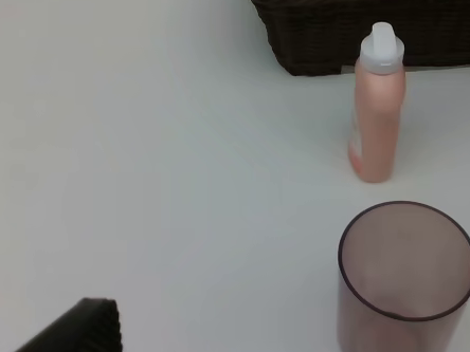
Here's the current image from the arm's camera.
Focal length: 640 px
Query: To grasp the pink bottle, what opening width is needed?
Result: 3.1 cm.
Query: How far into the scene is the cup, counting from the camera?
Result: 38.9 cm.
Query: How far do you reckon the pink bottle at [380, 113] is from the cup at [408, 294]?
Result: 11.6 cm.
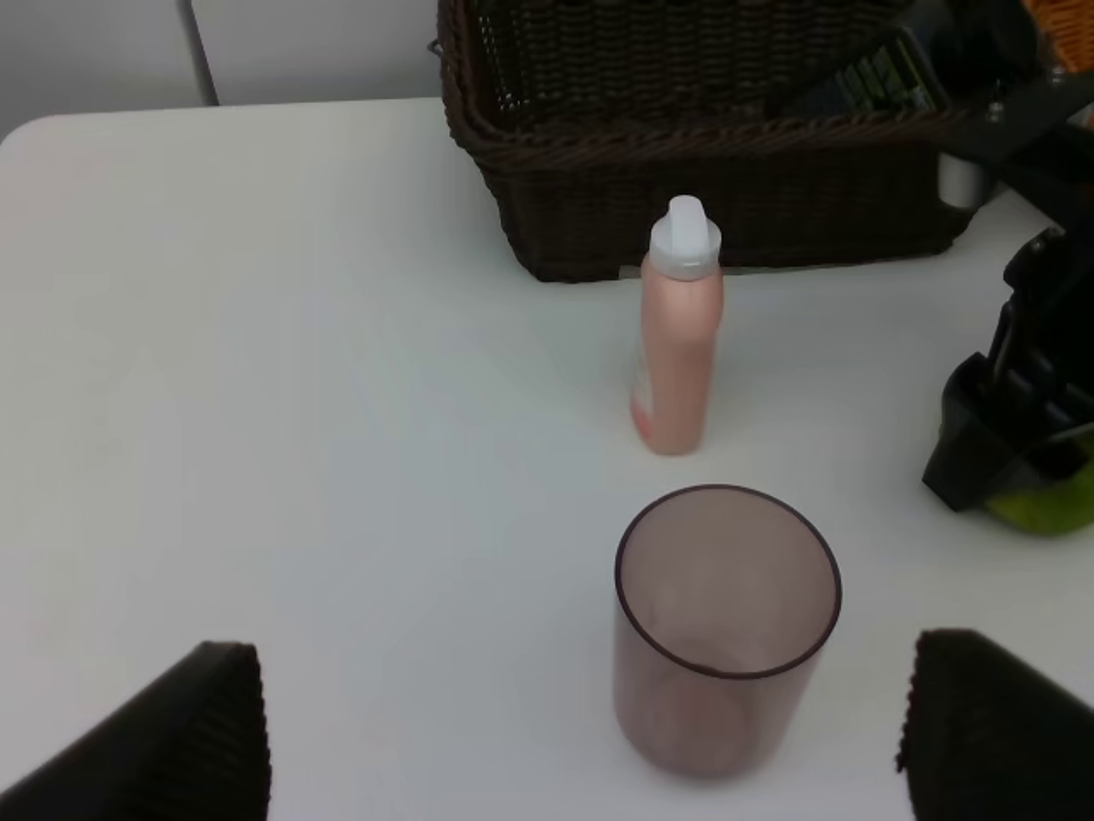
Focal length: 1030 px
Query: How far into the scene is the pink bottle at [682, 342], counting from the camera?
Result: 41.9 cm.
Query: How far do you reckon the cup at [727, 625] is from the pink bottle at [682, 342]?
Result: 11.3 cm.
